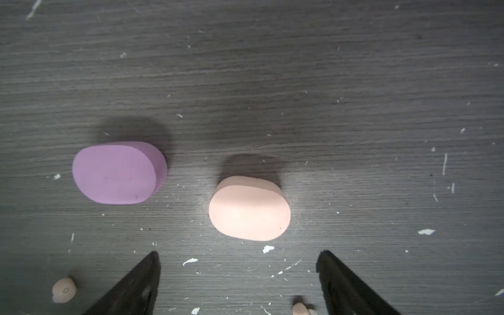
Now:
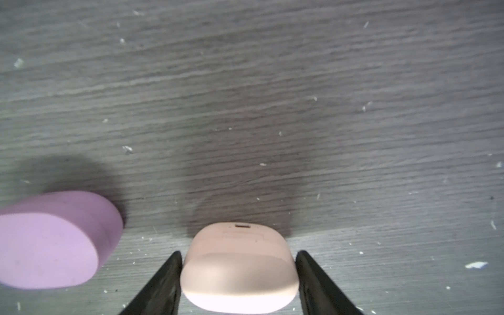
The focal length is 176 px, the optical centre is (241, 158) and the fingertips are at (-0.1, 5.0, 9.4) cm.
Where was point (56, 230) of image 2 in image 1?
[134, 159]
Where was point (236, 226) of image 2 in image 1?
[249, 177]
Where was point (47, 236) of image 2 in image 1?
[128, 163]
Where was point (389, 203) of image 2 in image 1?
[357, 172]
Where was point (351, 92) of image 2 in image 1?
[329, 89]
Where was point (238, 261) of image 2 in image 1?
[251, 195]
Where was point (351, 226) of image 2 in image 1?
[330, 189]
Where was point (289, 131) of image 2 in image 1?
[288, 112]
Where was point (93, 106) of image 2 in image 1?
[162, 85]
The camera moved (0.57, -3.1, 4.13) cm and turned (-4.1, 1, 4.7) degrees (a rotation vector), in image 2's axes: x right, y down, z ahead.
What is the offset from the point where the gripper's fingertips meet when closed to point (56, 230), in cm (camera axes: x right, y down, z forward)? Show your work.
In image 1: (134, 159)
Lens distortion: small
With the camera's turn undone = (134, 159) rotated by (4.1, -1, -4.7) degrees = (130, 155)
Parallax in y = 155 - 230 = -75 px
Pixels from centre = 155 - 158 = -3 px
Depth = (focal length × move down - pixels from centre × move ahead) / parallax = (176 × (-3.1) - (-3) × 4.13) / (-75) = (-545.6 - (-12.39)) / (-75) = -533.21 / (-75) = 7.1 cm
Right of the camera ≈ -7.5 cm
Down from the camera ≈ 2.7 cm
From the fingertips = (right, down, depth) - fingertips = (-7.5, 2.7, 7.1) - (-0.1, 5.0, 9.4) = (-7.4, -2.3, -2.3) cm
Between the fingers? no
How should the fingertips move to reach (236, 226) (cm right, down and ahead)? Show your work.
In image 1: (249, 177)
Lens distortion: small
With the camera's turn undone = (249, 177) rotated by (4.1, -1, -4.7) degrees = (247, 164)
Parallax in y = 164 - 226 = -62 px
Pixels from centre = 164 - 158 = 6 px
Depth = (focal length × move down - pixels from centre × move ahead) / parallax = (176 × (-3.1) - 6 × 4.13) / (-62) = (-545.6 - 24.78) / (-62) = -570.38 / (-62) = 9.2 cm
Right of the camera ≈ -0.2 cm
Down from the camera ≈ 3.3 cm
From the fingertips = (right, down, depth) - fingertips = (-0.2, 3.3, 9.2) - (-0.1, 5.0, 9.4) = (-0.1, -1.7, -0.2) cm
Between the fingers? maybe
